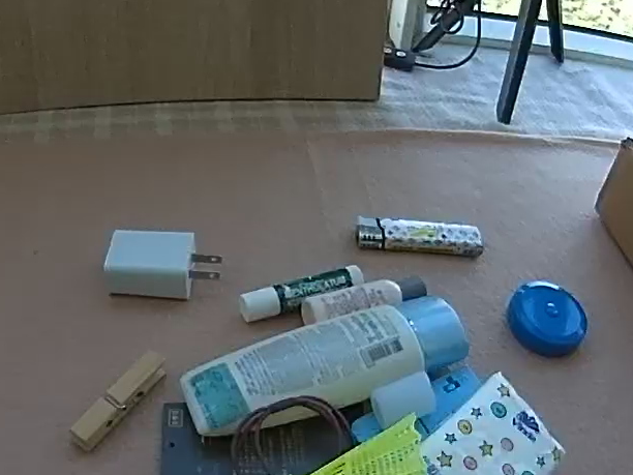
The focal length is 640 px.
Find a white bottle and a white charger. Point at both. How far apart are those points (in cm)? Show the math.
White bottle: pixel (343, 357), depth ≈ 29.7 cm
White charger: pixel (159, 264), depth ≈ 34.4 cm
Difference across the image ≈ 10.3 cm
Depth difference = 34.4 − 29.7 = 4.7 cm
Distance = √(difference across the image² + depth difference²) = √(10.3² + 4.7²) = 11.3 cm
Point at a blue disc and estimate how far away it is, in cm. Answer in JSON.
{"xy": [544, 315], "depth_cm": 33.4}
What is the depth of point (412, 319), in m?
0.31
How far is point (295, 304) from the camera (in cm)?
34.2
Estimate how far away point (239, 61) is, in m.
0.48
